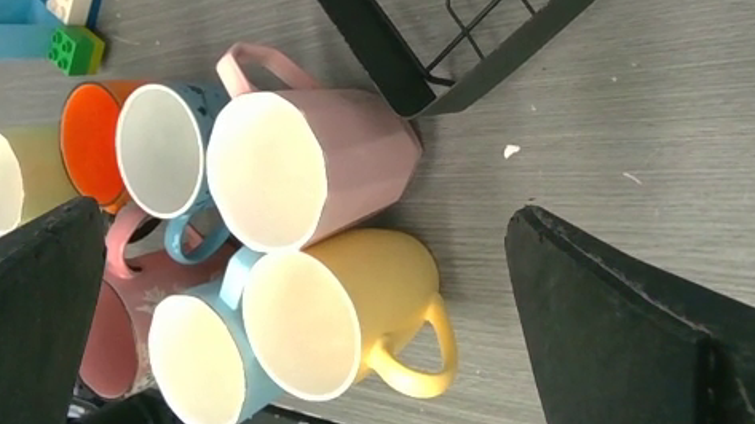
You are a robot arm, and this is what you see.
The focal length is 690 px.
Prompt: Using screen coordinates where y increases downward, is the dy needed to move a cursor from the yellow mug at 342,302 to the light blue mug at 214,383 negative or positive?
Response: positive

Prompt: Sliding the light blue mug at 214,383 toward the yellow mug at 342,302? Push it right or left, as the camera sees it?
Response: right

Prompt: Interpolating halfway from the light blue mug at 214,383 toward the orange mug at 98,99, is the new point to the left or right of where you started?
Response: left

